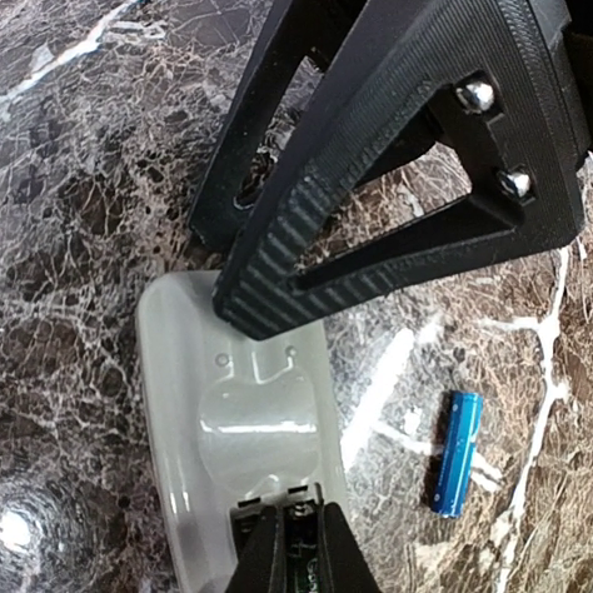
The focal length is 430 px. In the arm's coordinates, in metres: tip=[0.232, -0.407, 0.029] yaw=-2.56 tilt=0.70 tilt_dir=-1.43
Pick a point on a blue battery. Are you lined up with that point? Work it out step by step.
Blue battery: at (468, 404)
Going straight down, the gripper lands at: (302, 522)
Offset right in the image ≈ 0.065 m
Offset up in the image ≈ 0.024 m
Image right, in the arm's axes = (cos(yaw), sin(yaw)) = (cos(-2.56), sin(-2.56)) = (-0.836, -0.549)
Image up, in the arm's axes = (-sin(yaw), cos(yaw)) = (0.549, -0.836)
Move = offset right × image right + offset up × image up = 0.065 × (-0.836, -0.549) + 0.024 × (0.549, -0.836) = (-0.041, -0.056) m
New position = tip + move = (0.232, -0.407) + (-0.041, -0.056) = (0.191, -0.463) m
Distance to move = √((-0.041)² + (-0.056)²) = 0.069 m
Lined up (within 0.02 m)? 0.069 ≥ 0.02, so no
